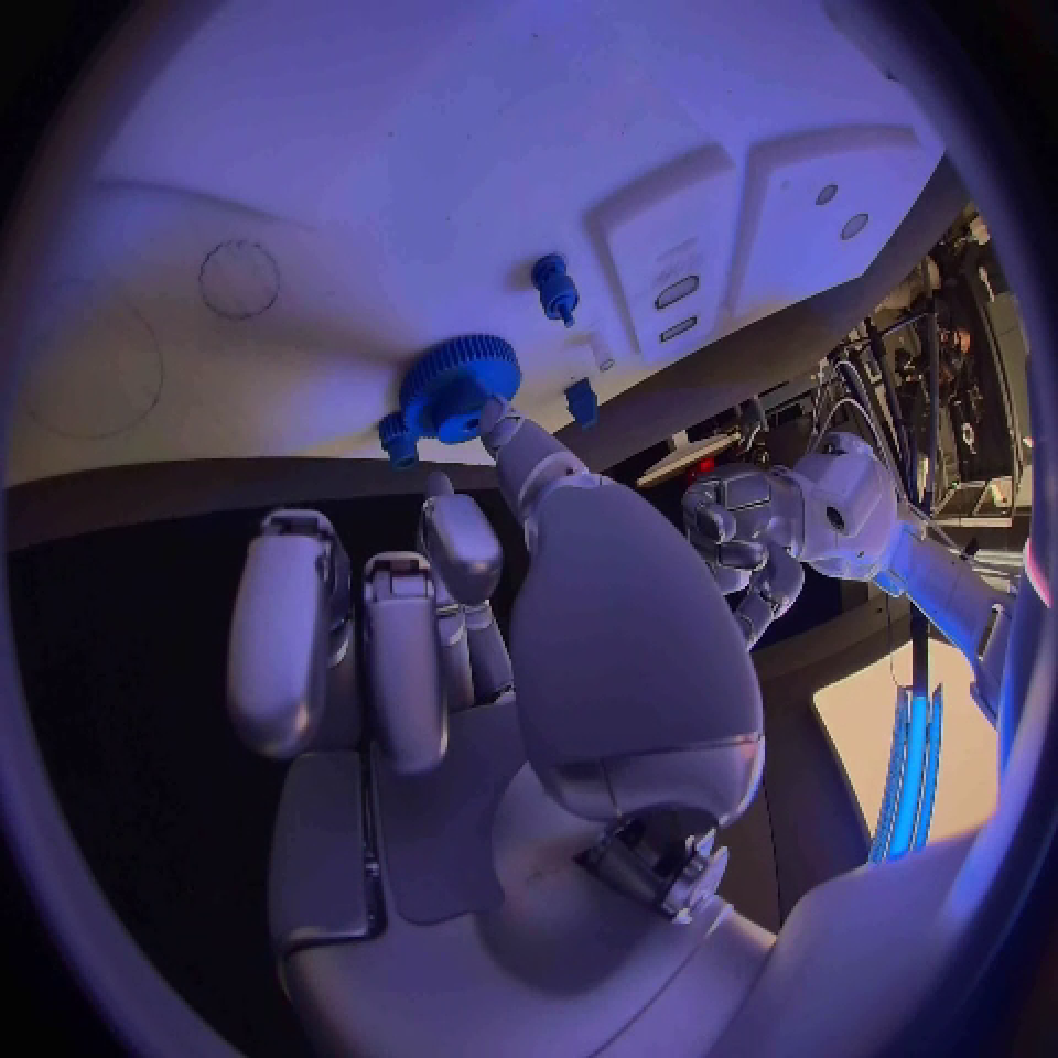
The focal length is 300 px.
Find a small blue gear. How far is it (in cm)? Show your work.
Pixel: (446, 395)
Edges: (414, 434), (500, 339)
Apparent size = sqrt((500 - 414)^2 + (434 - 339)^2) = 128 px
Real size ≈ 5.8 cm
Depth = focal length * real size / apparent size = 300 * 5.8 / 128 = 13.6 cm
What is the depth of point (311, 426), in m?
0.120
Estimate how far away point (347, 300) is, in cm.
7.4
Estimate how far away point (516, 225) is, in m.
0.075
